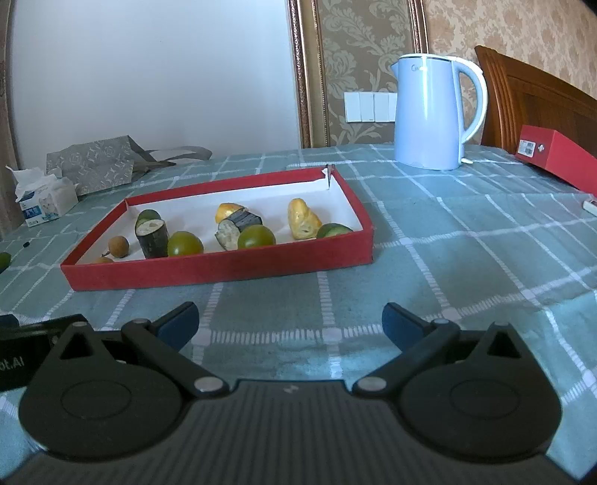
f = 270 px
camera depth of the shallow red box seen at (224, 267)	223 mm
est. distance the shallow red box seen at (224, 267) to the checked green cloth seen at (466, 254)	227 mm
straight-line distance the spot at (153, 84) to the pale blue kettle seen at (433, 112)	806 mm
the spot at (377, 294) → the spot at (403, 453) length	176 mm
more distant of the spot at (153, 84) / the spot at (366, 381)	The spot at (153, 84)
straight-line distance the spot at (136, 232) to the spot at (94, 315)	97 mm
